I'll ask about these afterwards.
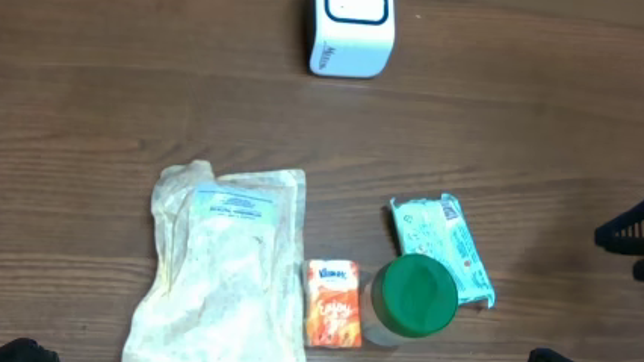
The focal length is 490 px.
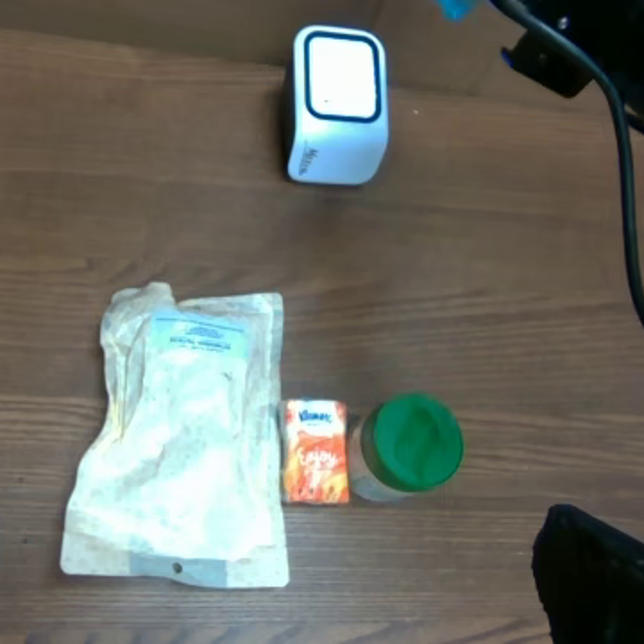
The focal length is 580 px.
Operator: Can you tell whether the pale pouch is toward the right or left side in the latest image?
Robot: left
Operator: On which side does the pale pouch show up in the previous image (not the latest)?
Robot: left
